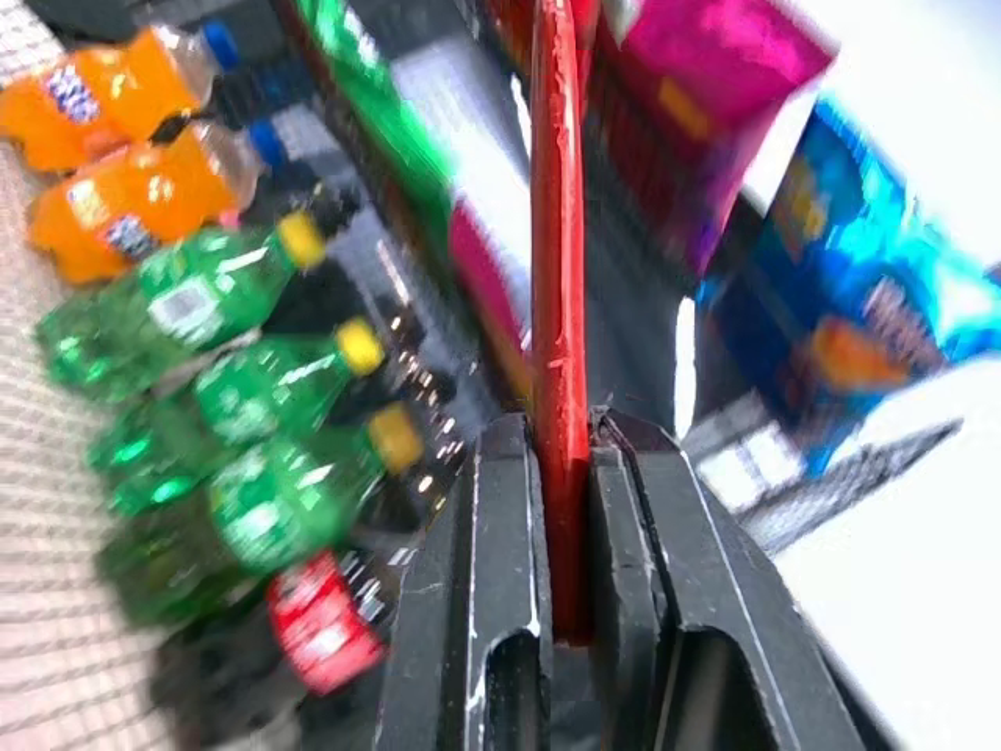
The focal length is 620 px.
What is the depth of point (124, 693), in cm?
26.9
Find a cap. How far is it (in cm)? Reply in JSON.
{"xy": [394, 437], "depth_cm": 31.3}
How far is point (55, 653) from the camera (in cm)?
24.4
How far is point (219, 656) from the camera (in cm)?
28.3
